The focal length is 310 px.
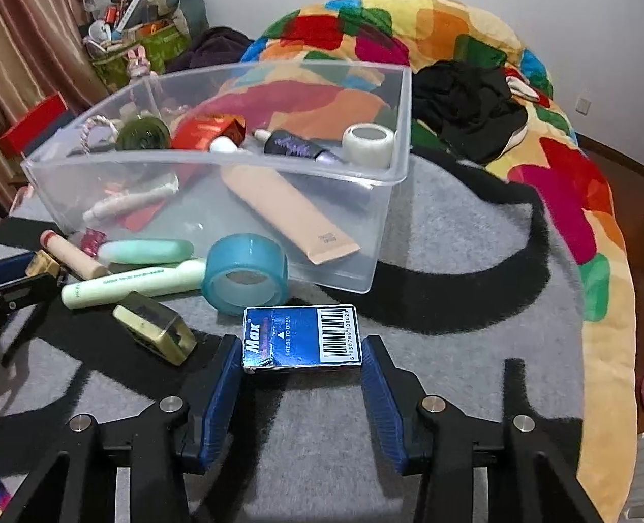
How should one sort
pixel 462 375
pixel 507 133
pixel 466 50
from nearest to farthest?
pixel 462 375
pixel 507 133
pixel 466 50

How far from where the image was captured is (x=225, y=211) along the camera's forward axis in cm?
13.3

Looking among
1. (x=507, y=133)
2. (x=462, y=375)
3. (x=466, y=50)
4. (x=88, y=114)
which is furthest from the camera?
(x=466, y=50)

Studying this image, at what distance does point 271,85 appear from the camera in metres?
0.230

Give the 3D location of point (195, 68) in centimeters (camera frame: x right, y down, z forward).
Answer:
(-37.4, -59.6, 77.2)

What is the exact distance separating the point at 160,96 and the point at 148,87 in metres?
0.017

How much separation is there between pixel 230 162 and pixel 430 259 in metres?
0.119

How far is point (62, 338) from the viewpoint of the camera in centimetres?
13.6

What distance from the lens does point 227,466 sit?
0.102 metres

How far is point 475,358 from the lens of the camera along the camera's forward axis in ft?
0.432

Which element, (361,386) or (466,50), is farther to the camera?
(466,50)

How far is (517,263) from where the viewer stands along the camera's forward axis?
163mm

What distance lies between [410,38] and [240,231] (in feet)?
2.541

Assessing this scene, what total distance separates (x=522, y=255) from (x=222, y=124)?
24.3 cm

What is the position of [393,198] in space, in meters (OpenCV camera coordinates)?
(0.049, -0.043, 0.207)

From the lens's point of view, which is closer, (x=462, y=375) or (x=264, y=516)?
(x=264, y=516)

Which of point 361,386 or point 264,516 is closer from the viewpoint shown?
point 264,516

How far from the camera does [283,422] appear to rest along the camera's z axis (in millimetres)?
116

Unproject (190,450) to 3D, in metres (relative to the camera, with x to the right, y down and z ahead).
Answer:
(-0.031, 0.046, 0.061)

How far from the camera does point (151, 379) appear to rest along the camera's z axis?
124 millimetres

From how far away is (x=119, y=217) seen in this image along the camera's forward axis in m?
0.162

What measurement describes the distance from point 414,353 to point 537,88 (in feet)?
2.903

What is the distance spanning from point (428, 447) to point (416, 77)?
0.661 metres
